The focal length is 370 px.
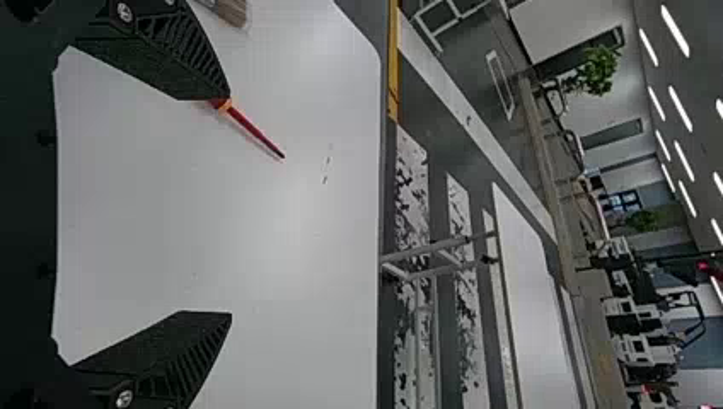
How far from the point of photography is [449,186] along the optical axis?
2.990 metres

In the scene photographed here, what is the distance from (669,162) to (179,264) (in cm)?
985.3

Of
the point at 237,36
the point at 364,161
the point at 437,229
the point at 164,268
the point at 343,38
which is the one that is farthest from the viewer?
the point at 437,229

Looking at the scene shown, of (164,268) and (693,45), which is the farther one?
(693,45)

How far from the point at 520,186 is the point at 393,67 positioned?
119.36 inches

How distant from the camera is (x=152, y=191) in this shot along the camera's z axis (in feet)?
1.188

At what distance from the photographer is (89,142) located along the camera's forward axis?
1.081ft

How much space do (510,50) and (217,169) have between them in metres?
7.954

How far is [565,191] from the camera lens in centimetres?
666.4

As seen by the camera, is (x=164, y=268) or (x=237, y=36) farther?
(x=237, y=36)

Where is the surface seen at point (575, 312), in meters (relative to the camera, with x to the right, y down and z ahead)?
(3.177, 1.680, 5.615)

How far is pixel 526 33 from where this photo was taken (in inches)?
286.07

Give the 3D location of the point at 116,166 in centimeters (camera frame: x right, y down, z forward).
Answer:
(-23.3, -3.4, 34.2)

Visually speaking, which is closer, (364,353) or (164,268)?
(164,268)

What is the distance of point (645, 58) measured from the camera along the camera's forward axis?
276.35 inches

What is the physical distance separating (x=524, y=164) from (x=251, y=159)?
5.790m

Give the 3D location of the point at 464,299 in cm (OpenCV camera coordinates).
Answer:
(69.4, 68.8, 263.8)

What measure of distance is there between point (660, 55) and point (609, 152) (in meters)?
2.309

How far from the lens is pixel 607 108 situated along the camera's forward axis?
767.1 cm

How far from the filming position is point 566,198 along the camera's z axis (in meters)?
6.642

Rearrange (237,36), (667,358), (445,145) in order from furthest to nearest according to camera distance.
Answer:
(667,358) > (445,145) > (237,36)

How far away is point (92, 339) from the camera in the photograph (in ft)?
0.952

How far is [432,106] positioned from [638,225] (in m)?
7.644
